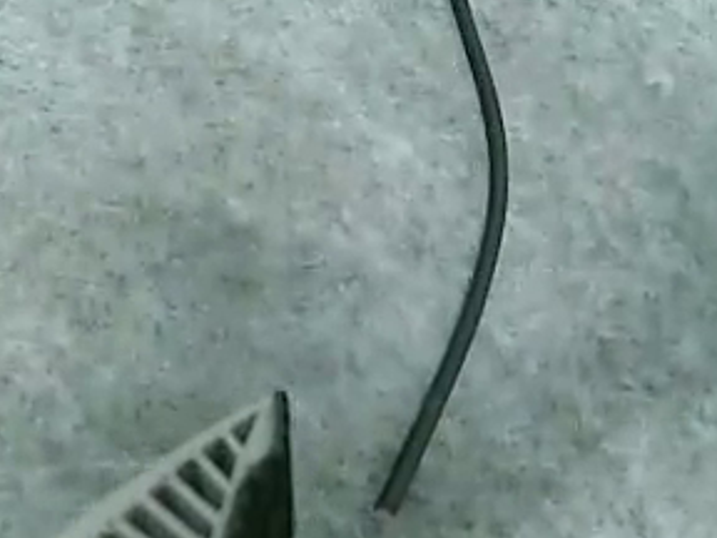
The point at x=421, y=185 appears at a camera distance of twenty-three centimetres.
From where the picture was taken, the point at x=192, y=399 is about nineteen centimetres away.
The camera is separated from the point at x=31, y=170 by twenty centimetres.
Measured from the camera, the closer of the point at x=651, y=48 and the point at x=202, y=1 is the point at x=202, y=1.
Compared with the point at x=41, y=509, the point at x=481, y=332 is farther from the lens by four centimetres.
